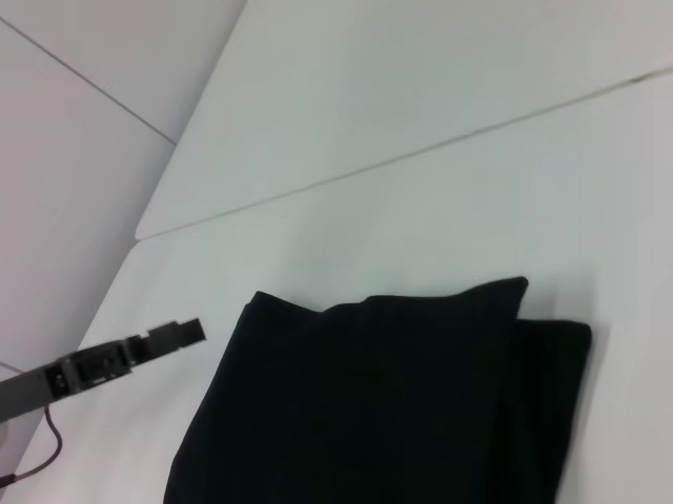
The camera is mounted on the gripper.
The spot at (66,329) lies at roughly 87 centimeters from the camera.
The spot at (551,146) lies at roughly 39 centimeters from the camera.
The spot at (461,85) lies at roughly 50 centimeters from the camera.
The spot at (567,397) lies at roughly 30 centimeters from the camera.
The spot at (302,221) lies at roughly 56 centimeters from the camera.
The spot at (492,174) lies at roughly 42 centimeters from the camera.
